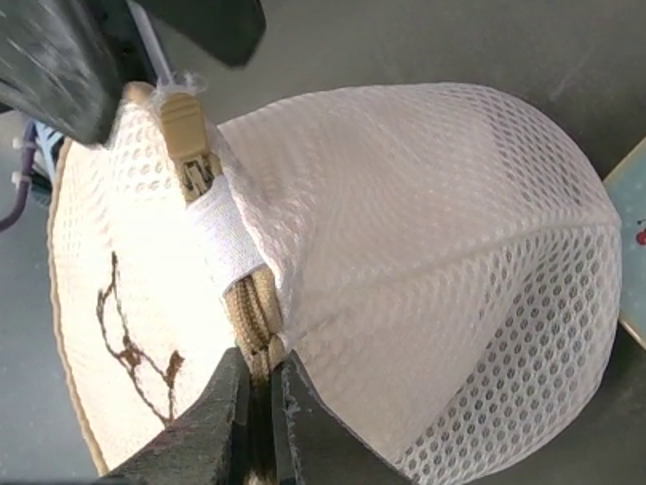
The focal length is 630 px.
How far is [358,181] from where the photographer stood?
0.171 meters

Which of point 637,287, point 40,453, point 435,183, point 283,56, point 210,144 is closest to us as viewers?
point 210,144

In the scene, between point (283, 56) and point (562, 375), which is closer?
point (562, 375)

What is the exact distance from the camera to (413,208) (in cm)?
17.5

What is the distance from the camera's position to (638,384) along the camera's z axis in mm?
237

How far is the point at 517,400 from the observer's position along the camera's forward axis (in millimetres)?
201

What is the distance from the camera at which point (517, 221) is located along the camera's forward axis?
0.184m

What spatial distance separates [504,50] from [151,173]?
0.189 m

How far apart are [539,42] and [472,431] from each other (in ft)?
0.575

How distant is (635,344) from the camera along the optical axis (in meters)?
0.240

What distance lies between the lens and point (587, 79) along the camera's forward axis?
0.876 ft

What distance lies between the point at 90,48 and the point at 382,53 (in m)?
0.239

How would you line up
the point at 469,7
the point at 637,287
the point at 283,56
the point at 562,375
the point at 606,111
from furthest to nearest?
the point at 283,56
the point at 469,7
the point at 606,111
the point at 637,287
the point at 562,375

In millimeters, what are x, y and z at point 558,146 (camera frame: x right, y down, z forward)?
(77, -31, 213)

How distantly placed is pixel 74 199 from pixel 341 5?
0.647 feet

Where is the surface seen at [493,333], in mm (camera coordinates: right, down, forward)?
(51, 27, 189)

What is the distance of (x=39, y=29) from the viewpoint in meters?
0.100

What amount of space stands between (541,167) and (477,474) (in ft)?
0.327

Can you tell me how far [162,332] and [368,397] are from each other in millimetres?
59

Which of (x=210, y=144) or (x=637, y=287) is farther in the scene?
(x=637, y=287)

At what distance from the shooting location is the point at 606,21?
26.7 cm

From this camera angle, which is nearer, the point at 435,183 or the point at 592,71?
the point at 435,183

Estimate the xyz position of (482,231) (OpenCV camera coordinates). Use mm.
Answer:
(44, -3, 177)
